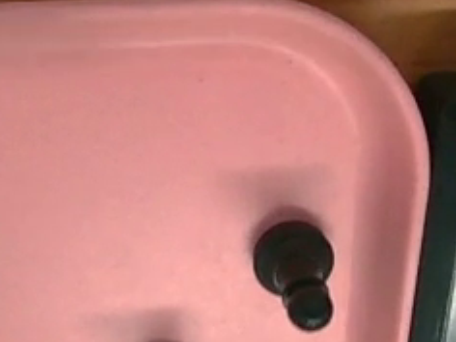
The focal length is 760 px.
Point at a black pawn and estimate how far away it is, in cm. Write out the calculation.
Position in the image: (292, 257)
Edges: (257, 276), (327, 276)
Size in the image = 327 − 257 = 70 px
Physical size ≈ 1.3 cm
Distance = focal length × physical size ÷ size in the image = 760 × 1.3 ÷ 70 = 14.1 cm
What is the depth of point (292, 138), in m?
0.140
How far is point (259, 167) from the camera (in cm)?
14.2
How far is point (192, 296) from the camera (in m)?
0.155
